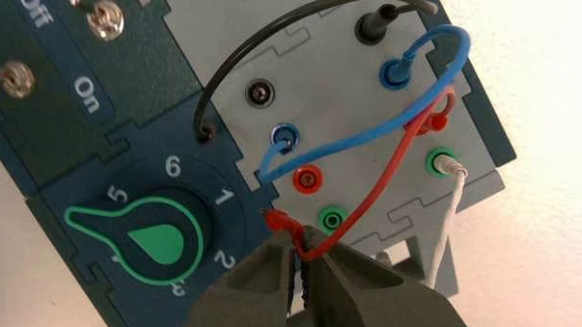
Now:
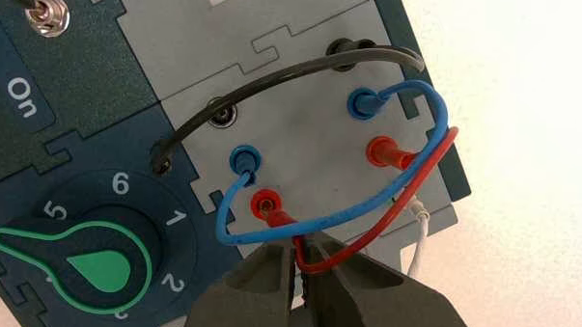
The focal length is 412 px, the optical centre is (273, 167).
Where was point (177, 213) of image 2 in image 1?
[224, 192]
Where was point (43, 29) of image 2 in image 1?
[103, 32]
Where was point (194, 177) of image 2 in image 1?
[239, 156]
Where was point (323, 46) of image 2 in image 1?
[352, 22]
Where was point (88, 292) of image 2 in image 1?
[147, 265]
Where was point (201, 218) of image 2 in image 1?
[247, 196]
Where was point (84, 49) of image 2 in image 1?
[137, 47]
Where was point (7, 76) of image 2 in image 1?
[75, 77]
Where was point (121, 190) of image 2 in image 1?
[173, 173]
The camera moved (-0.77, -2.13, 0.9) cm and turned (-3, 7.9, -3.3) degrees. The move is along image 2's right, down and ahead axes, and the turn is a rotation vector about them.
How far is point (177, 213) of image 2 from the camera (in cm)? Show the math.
In image 1: (224, 192)
Lens distortion: small
Without the rotation = (224, 192) rotated by (3, -7.9, 3.3) degrees = (164, 166)
Disparity in y = 166 - 213 = -47 px
Pixels from centre = 166 - 167 = -1 px
Depth = (focal length * move down - pixels from centre * move ahead) / disparity = (412 * (-2.13) - (-1) * 0.9) / (-47) = (-877.56 - (-0.9)) / (-47) = -876.66 / (-47) = 18.7 cm
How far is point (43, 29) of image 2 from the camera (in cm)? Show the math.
In image 1: (103, 32)
Lens distortion: small
Without the rotation = (103, 32) rotated by (3, -7.9, 3.3) degrees = (37, -15)
Disparity in y = -15 - 29 = -44 px
Pixels from centre = -15 - 167 = -182 px
Depth = (focal length * move down - pixels from centre * move ahead) / disparity = (412 * (-2.13) - (-182) * 0.9) / (-44) = (-877.56 - (-163.8)) / (-44) = -713.76 / (-44) = 16.2 cm
